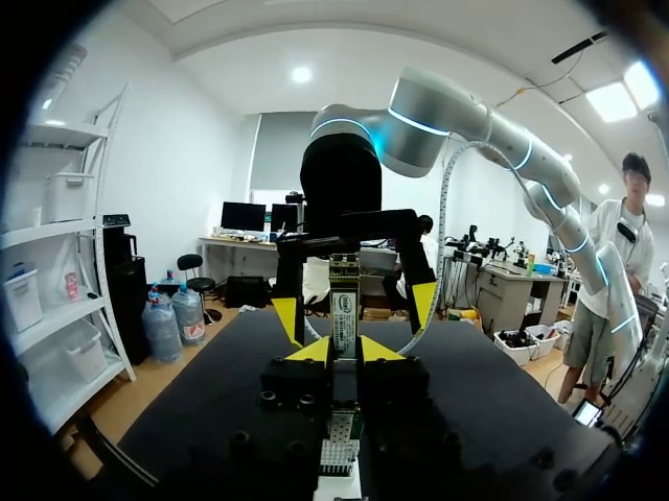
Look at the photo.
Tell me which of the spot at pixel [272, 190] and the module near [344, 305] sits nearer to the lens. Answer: That's the module near [344, 305].
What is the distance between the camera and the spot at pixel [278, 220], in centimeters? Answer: Roughly 259.7 centimeters.
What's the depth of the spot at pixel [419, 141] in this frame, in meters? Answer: About 0.261 meters.
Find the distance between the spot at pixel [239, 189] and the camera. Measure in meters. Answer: About 2.838 meters.
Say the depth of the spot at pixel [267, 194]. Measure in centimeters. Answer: The spot at pixel [267, 194] sits about 289.1 centimeters away.
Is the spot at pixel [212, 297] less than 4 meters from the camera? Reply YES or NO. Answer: YES
